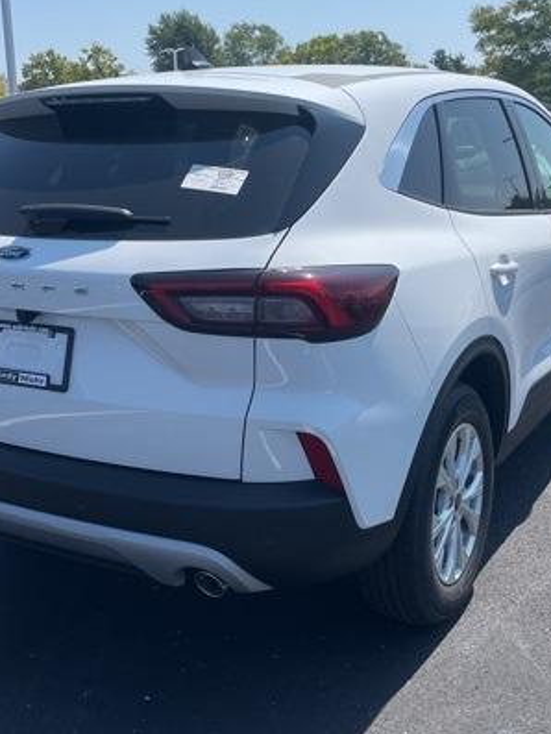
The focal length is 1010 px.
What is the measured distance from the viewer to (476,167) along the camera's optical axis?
3.70m

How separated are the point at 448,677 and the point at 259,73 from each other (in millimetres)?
2030

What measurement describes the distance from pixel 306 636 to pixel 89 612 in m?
0.78

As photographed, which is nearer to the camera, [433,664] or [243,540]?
[243,540]

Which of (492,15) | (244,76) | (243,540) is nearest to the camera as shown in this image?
(243,540)

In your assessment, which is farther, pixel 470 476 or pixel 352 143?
pixel 470 476

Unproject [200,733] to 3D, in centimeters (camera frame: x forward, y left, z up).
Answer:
(290, 21, -103)

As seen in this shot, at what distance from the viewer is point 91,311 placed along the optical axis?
268 centimetres

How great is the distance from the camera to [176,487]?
8.71ft

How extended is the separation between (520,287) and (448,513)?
942mm

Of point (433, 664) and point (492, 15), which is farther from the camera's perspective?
point (492, 15)

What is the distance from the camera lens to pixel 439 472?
318 centimetres

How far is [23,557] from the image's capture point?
4.02m

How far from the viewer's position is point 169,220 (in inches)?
105

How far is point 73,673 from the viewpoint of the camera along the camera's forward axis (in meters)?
3.21

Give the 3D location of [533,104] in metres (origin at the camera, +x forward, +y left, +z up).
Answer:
(4.68, -1.20, 1.22)

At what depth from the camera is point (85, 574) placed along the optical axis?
3.88 metres

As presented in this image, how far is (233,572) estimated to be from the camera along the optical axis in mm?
2699

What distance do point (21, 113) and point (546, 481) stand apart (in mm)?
2924

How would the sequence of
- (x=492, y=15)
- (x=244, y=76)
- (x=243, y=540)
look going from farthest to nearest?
(x=492, y=15)
(x=244, y=76)
(x=243, y=540)

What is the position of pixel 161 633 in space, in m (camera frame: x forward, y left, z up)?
(3.46, 0.38, -0.90)

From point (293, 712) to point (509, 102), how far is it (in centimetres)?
271

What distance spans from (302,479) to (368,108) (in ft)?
3.79
